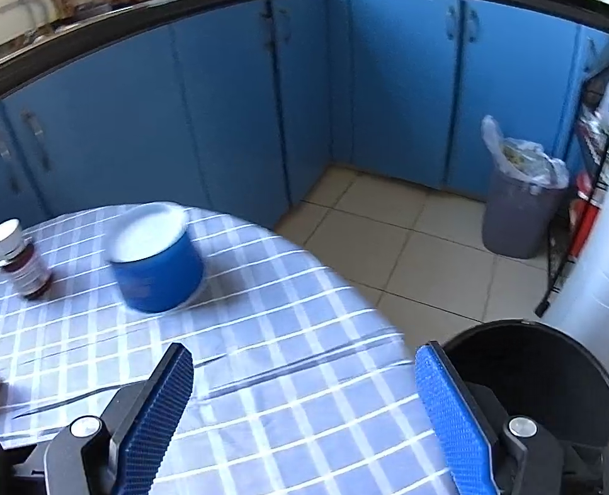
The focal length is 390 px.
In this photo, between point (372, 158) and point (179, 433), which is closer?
point (179, 433)

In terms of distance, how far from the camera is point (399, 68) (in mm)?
1181

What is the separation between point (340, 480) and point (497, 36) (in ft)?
4.050

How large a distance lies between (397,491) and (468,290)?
3.257 ft

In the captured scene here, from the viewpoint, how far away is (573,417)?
318mm

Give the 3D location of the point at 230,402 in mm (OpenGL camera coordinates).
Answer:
(-47, -98, -229)

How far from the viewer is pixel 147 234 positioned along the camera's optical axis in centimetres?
28.0

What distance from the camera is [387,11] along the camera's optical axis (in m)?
1.069

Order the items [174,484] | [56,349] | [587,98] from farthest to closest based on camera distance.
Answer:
[587,98], [56,349], [174,484]

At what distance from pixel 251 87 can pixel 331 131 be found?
1.886ft

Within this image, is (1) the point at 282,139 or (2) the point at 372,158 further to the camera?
(2) the point at 372,158

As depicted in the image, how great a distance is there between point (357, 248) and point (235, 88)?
623mm

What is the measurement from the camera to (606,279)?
1.895 feet

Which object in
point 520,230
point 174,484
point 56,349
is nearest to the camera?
point 174,484

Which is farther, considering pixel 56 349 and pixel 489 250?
pixel 489 250

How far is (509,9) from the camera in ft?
2.907

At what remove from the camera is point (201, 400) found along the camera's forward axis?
231mm

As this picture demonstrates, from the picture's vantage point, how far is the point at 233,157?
3.207ft

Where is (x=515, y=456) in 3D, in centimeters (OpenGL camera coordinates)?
(4.4, -4.3, -6.4)

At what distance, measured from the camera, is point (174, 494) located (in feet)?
0.599

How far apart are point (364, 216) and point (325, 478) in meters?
1.203

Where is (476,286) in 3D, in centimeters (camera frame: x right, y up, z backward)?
(51.6, -11.4, -108.4)

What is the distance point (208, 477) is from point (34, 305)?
23.4cm
